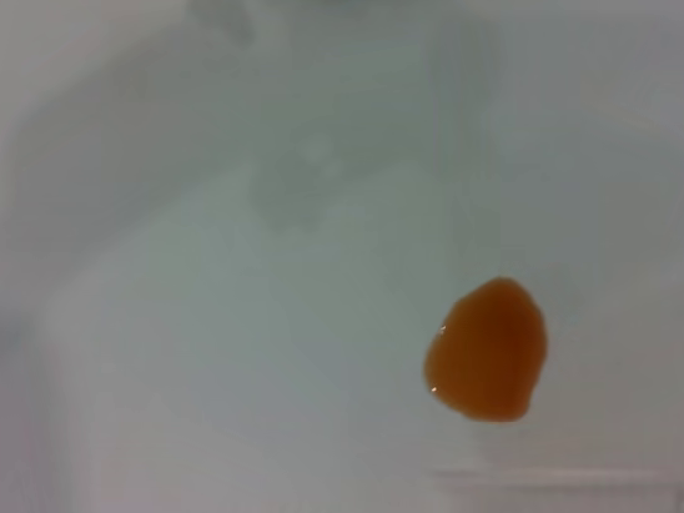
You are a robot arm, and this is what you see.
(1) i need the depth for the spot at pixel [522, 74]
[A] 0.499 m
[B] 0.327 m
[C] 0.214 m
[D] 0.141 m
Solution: B
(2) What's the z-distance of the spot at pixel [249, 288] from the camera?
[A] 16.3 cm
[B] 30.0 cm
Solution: B
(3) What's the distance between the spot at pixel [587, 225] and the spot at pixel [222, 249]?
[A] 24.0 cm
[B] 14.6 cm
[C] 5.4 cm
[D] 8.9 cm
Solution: B
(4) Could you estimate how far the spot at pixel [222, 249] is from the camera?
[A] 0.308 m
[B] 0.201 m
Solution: A
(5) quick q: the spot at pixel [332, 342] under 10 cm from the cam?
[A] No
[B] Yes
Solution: A
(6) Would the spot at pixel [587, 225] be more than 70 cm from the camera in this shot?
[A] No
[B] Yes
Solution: A
